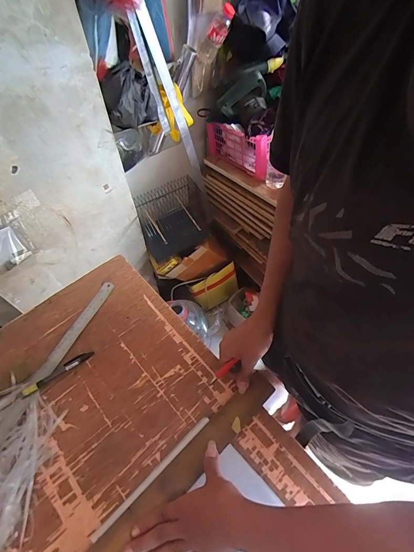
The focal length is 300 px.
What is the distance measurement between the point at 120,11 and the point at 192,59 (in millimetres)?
265

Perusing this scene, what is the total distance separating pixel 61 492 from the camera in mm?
464

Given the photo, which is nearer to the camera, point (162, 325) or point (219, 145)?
point (162, 325)

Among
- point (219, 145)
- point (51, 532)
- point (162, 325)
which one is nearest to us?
point (51, 532)

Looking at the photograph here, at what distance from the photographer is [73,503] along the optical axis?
456 millimetres

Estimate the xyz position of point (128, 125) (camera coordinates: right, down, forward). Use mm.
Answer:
(-192, -367, 727)

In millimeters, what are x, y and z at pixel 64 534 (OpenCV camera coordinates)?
(-210, 380, 438)

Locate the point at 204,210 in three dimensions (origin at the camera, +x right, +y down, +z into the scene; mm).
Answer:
(-9, -240, 1089)

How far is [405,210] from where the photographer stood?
0.184 m

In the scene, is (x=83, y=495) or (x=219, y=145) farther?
(x=219, y=145)

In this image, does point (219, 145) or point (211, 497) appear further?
point (219, 145)

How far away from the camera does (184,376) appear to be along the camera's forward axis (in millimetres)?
558

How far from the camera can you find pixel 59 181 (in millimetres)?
694

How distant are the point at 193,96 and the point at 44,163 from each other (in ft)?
1.808

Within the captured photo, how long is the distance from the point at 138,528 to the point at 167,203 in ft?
3.052

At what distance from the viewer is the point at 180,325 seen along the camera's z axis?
0.612 meters

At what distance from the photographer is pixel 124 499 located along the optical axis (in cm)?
45.8

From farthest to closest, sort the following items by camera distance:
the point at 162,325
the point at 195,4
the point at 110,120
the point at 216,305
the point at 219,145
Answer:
the point at 216,305 → the point at 219,145 → the point at 195,4 → the point at 110,120 → the point at 162,325

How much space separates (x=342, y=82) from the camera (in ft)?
0.706

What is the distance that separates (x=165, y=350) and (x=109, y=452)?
7.47 inches

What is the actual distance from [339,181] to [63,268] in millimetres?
861

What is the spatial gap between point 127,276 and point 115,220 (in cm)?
29.3

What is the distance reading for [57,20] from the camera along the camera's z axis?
1.674 feet
